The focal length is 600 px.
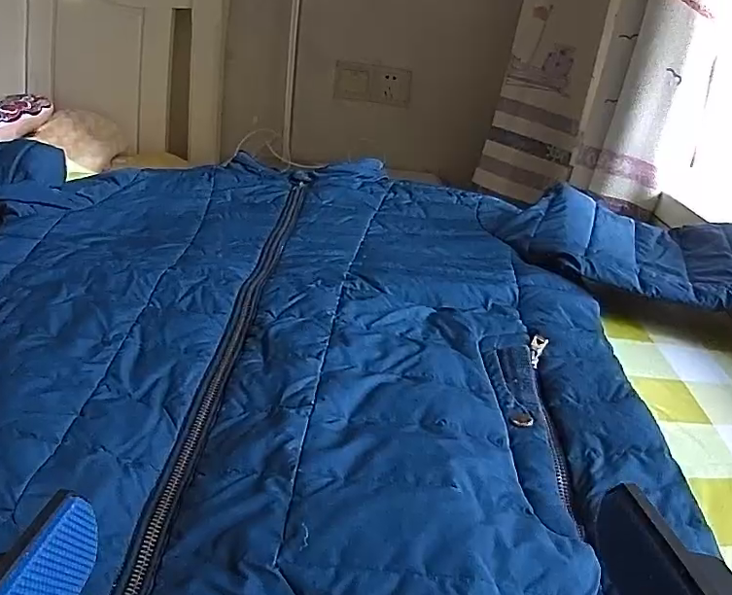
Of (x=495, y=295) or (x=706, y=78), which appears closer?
(x=495, y=295)

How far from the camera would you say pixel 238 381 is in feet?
1.000

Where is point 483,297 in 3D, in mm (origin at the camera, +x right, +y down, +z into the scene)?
(86, -1, 433)

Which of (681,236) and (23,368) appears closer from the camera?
(23,368)

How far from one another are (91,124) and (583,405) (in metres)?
1.271

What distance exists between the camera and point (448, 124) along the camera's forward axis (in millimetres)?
1372

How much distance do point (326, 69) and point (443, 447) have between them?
121.9 cm

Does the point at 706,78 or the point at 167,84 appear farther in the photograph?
the point at 167,84

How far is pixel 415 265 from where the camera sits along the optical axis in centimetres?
47.6

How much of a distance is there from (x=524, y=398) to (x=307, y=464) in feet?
0.477

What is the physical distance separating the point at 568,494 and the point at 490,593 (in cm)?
8.8

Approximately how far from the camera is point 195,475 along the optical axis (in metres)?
0.240

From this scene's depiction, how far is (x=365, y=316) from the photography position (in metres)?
0.386

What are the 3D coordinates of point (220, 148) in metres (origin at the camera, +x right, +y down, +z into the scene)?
(-0.348, -0.362, 1.386)

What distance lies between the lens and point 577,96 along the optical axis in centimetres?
100.4

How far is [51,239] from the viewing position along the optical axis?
478 millimetres

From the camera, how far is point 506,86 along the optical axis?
43.31 inches

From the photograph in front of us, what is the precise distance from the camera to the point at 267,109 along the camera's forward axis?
1.352 meters

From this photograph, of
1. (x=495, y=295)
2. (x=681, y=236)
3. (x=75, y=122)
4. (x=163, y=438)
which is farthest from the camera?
(x=75, y=122)

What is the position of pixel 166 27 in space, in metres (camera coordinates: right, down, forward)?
(-0.453, -0.628, 1.232)

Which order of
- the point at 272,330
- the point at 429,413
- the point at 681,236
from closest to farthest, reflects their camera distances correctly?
the point at 429,413 < the point at 272,330 < the point at 681,236

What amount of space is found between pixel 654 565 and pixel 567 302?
0.376 meters

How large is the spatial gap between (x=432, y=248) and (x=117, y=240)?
27.4 cm
